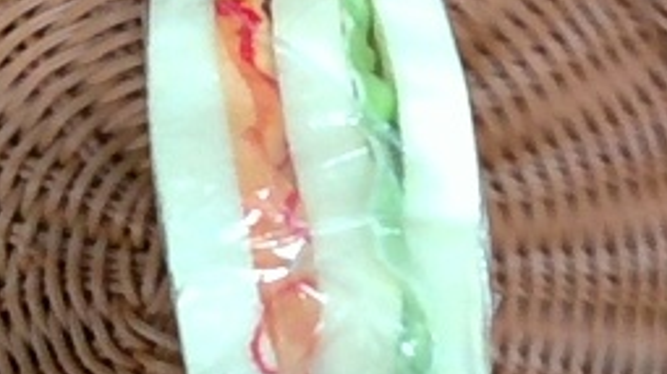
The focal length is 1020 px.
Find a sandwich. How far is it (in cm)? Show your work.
Pixel: (320, 265)
Edge pixels: (184, 367), (488, 335)
Span in the image = sqrt((488 - 184)^2 + (367 - 335)^2) = 306 px
Physical span ≈ 4.1 cm
Depth = focal length * physical span / span in the image = 1020 * 4.1 / 306 = 13.7 cm
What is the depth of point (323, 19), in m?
0.167
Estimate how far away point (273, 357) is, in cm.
13.4
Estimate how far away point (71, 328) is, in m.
0.225
